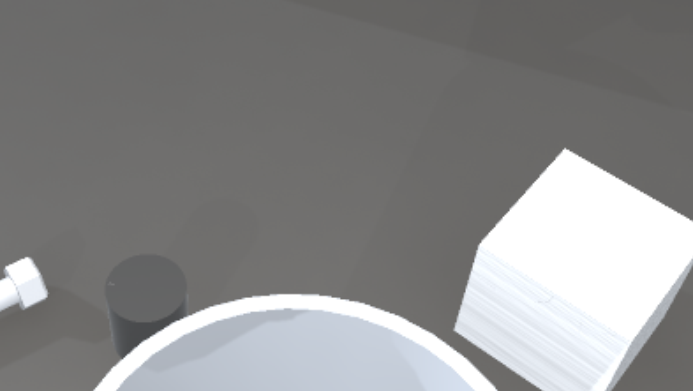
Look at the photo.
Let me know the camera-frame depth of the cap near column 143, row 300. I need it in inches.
11.1 in
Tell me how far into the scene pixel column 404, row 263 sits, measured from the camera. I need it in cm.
32.6 cm
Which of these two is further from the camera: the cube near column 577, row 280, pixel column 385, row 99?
pixel column 385, row 99
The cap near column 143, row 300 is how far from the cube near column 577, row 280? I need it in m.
0.109 m
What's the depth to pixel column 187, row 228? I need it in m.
0.328 m
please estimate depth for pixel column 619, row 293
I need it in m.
0.274 m
